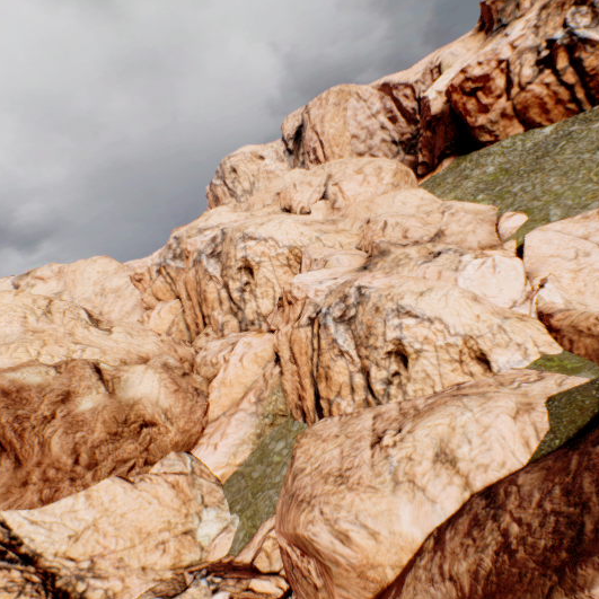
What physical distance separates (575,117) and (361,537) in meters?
53.6

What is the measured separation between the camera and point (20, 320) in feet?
94.1

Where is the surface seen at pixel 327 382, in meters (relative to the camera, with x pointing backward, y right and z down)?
(-23.04, 1.84, 5.31)

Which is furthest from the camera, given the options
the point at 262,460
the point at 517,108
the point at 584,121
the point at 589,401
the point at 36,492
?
the point at 517,108

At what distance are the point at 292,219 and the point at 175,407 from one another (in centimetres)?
2698

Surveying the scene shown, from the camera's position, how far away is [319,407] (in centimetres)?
2394

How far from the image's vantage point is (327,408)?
23122 millimetres

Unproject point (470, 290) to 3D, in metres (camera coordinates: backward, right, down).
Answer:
(-23.86, 11.61, -0.61)

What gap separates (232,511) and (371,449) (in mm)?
19613

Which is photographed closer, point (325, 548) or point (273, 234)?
point (325, 548)

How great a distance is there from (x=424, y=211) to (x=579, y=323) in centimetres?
2218

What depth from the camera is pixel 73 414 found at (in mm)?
21986

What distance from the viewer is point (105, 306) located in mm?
65597

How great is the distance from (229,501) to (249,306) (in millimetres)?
23561

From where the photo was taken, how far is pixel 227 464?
84.3 ft

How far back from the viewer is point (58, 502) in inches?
778

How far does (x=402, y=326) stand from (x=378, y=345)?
1774 millimetres

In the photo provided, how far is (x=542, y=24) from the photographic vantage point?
4193 centimetres

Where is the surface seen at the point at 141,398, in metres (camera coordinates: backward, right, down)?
(-25.97, -11.03, 6.96)

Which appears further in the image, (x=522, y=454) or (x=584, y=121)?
(x=584, y=121)

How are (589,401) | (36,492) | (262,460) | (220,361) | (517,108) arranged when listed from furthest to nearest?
(517,108), (220,361), (262,460), (36,492), (589,401)

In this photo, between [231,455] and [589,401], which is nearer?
[589,401]

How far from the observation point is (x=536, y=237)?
2554 centimetres
